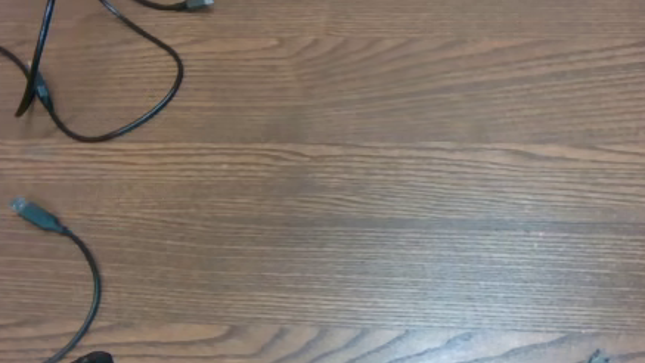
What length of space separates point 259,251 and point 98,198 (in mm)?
152

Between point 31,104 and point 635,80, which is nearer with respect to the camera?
point 635,80

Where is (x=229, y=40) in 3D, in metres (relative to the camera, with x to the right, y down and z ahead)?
(-0.091, -0.139, 0.495)

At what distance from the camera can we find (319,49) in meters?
0.479

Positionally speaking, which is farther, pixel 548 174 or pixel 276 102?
pixel 276 102

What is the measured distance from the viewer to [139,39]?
1.660 ft

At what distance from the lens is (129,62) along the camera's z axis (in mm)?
493

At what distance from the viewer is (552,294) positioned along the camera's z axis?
1.146 ft

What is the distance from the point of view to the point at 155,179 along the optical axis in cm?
42.9

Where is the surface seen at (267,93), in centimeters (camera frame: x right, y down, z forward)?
(-5.0, -8.1, 46.0)

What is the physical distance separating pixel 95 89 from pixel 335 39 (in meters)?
0.237

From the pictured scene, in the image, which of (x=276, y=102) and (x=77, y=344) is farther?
(x=276, y=102)

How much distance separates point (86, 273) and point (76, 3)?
306 millimetres

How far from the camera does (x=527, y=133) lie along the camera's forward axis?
414 mm

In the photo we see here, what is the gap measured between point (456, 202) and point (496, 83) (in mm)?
130

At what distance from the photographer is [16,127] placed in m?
0.469

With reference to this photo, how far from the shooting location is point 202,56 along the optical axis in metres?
0.488

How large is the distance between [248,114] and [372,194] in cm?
14.0

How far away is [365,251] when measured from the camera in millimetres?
380

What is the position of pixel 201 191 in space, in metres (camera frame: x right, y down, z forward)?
(-0.103, 0.009, 0.420)

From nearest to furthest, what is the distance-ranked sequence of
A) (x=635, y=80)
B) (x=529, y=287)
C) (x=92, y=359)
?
(x=92, y=359), (x=529, y=287), (x=635, y=80)

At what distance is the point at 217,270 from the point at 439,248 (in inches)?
6.98

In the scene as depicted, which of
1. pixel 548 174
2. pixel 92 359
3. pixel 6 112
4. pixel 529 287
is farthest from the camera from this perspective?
pixel 6 112
